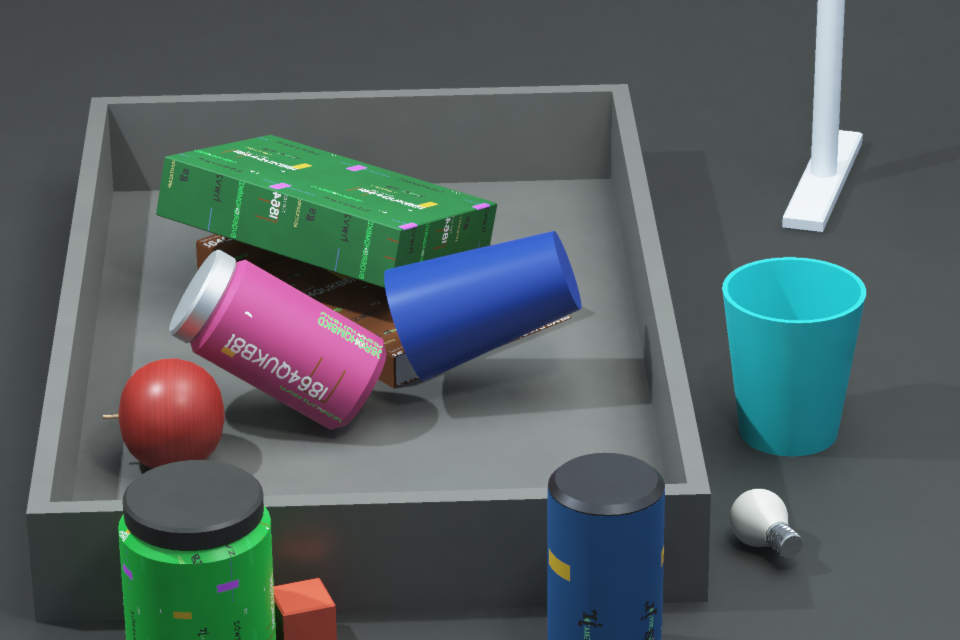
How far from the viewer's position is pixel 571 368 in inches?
87.00

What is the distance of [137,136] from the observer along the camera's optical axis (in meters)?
2.44

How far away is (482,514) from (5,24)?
3.279ft

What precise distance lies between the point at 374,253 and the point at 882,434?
14.03 inches

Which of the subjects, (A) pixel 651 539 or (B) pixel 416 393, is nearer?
(A) pixel 651 539

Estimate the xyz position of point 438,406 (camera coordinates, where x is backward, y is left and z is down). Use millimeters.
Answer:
(-2165, 27, 57)

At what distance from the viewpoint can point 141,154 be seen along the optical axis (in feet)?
8.04

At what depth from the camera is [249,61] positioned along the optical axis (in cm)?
268.7

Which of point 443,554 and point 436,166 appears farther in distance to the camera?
point 436,166

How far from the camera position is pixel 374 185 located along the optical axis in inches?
89.58

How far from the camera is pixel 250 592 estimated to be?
184.3 cm

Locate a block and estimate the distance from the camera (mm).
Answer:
[304,611], 1895 mm

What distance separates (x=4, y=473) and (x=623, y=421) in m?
0.40

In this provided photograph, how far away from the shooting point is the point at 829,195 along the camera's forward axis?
242.4cm

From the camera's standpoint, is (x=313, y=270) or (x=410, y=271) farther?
(x=313, y=270)

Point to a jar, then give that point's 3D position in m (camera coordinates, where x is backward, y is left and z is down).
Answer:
[196, 555], at (-1.819, 0.157, 0.131)

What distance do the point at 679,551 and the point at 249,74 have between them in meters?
0.85

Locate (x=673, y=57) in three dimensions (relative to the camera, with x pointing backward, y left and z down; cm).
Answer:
(-268.7, -15.9, -21.5)

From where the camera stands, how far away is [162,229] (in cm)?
240.4
